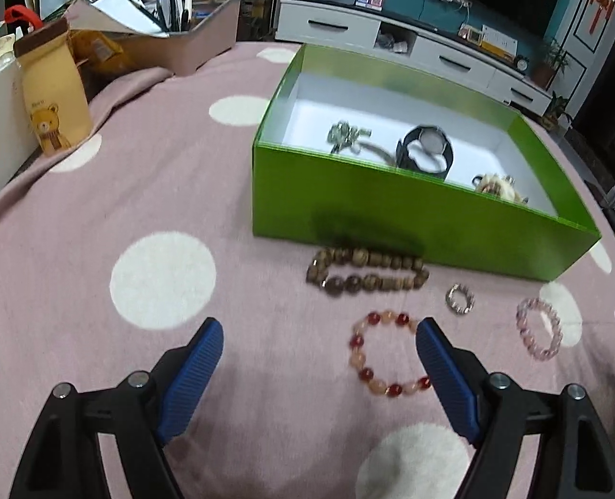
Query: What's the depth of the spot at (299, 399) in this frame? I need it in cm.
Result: About 14.0 centimetres.
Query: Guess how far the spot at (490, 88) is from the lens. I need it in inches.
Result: About 59.7 inches.
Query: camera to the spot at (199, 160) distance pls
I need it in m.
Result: About 0.232 metres.
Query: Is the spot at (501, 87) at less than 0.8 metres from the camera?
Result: No.
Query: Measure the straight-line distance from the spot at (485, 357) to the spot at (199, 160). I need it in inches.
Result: About 10.6 inches.
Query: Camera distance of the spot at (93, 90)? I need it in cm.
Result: About 28.1 centimetres.
